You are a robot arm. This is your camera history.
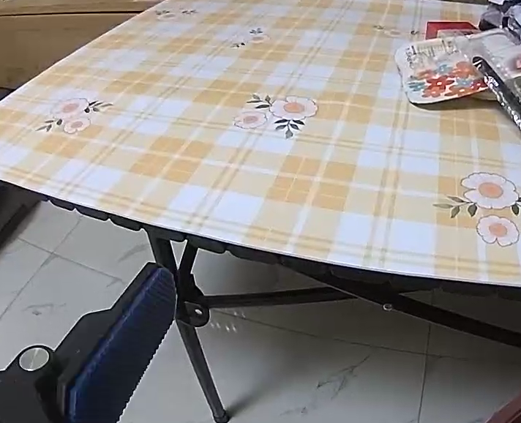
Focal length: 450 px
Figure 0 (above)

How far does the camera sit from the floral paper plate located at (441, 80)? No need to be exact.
36 centimetres
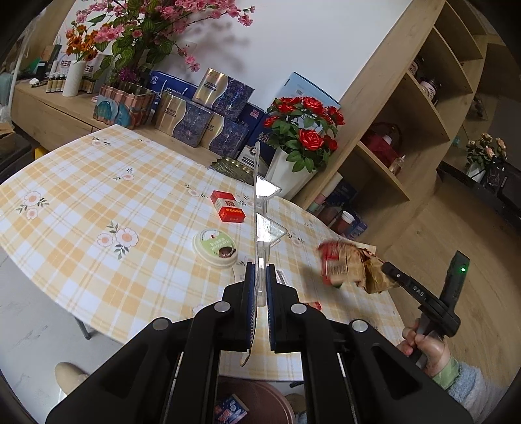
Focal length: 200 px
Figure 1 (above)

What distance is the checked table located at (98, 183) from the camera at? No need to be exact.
30 centimetres
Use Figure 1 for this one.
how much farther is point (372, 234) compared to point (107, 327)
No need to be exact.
71 centimetres
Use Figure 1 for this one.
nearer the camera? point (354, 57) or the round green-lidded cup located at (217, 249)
the round green-lidded cup located at (217, 249)
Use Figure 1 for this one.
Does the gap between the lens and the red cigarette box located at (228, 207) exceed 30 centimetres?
yes
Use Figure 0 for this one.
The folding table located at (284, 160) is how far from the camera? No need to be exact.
31 centimetres
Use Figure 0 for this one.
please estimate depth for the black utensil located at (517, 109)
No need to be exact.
30 centimetres
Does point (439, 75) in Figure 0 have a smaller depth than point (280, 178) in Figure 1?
yes
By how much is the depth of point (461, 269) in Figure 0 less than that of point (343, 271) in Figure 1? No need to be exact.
10 centimetres
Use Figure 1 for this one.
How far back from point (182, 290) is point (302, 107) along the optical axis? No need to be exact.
30 centimetres
